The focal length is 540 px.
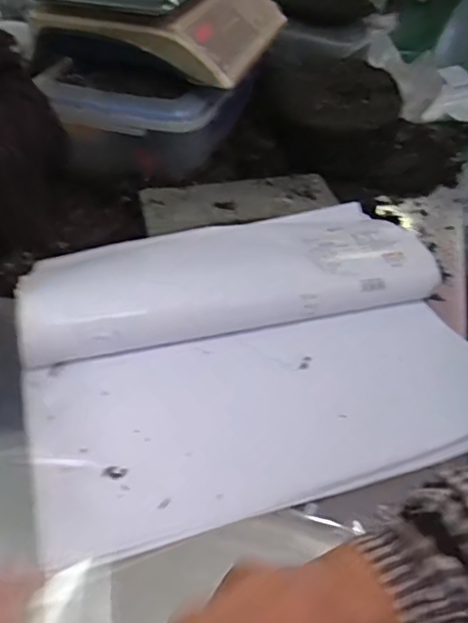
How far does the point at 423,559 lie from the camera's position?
32.2cm

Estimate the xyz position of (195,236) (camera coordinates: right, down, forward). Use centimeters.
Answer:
(-4.9, -9.6, 68.5)

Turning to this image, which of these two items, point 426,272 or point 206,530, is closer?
point 206,530

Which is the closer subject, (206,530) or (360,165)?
(206,530)

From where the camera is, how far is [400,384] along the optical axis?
0.625 metres

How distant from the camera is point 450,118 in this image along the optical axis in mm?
2430

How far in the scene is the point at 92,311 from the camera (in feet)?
1.949

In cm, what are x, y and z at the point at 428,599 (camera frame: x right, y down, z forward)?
(10.9, 16.1, 31.5)

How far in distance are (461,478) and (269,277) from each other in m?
0.346

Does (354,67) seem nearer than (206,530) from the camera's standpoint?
No

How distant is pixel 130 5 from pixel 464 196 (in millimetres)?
1552

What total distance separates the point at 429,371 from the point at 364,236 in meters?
0.218

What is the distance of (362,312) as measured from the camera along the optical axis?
2.196ft

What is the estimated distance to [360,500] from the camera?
0.535 m

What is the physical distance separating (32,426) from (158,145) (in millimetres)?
479

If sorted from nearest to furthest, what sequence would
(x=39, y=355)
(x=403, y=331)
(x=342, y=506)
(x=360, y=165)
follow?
(x=342, y=506) < (x=39, y=355) < (x=403, y=331) < (x=360, y=165)

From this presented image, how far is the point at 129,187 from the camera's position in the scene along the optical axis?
32.48 inches

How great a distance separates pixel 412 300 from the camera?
714mm

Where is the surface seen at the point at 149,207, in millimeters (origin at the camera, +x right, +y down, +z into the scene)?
(-128, -157, 805)

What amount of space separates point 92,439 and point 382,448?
29.9 cm

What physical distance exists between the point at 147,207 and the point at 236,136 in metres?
0.241

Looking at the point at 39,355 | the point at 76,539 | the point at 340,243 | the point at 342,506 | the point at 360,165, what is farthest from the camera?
the point at 360,165

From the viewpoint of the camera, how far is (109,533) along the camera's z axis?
1.564 feet
